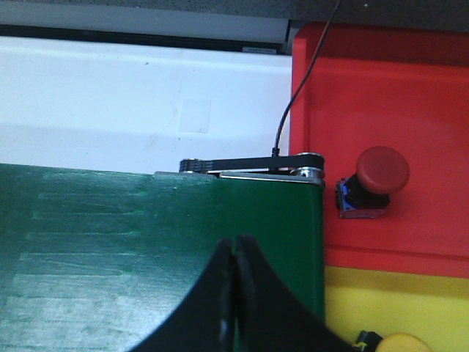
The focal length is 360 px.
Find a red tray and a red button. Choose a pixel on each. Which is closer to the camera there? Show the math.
Red tray: at (390, 87), depth ≈ 38.8 cm
Red button: at (383, 171), depth ≈ 26.2 cm
Depths: 26.2 < 38.8
Answer: red button
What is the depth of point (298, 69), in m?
0.362
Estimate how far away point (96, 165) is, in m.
0.352
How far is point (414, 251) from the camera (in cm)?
31.1
